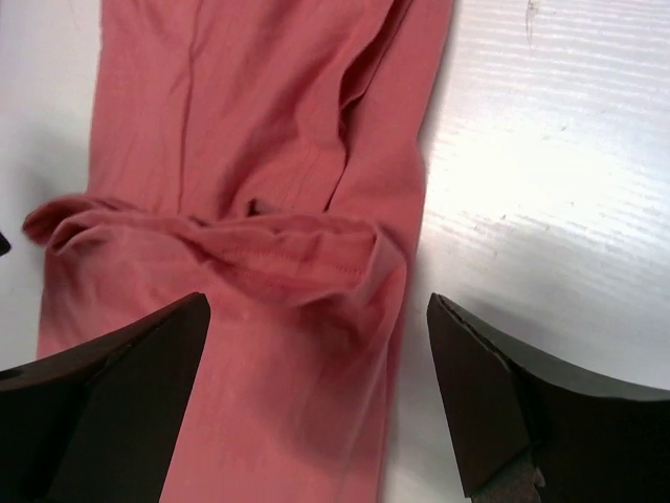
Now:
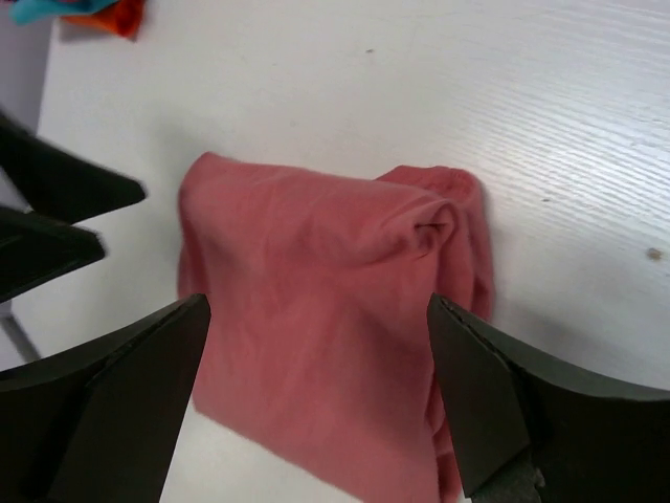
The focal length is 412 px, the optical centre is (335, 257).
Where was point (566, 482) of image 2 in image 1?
on the gripper
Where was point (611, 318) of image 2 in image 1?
hidden
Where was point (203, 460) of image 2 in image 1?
out of view
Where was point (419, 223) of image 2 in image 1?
moved
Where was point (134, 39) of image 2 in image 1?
out of view
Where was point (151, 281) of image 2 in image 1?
hidden
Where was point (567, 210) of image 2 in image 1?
hidden
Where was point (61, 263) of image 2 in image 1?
moved
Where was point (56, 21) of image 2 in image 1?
out of view
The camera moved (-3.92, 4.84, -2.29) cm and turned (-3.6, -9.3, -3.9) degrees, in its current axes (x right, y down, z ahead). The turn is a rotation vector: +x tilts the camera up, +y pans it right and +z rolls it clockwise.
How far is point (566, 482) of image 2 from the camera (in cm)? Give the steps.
In image 1: it moves with the camera, so can't triangulate
Depth by eye ≈ 6.6 cm
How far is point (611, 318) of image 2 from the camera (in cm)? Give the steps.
In image 1: hidden, so can't triangulate
Depth by eye ≈ 20.4 cm
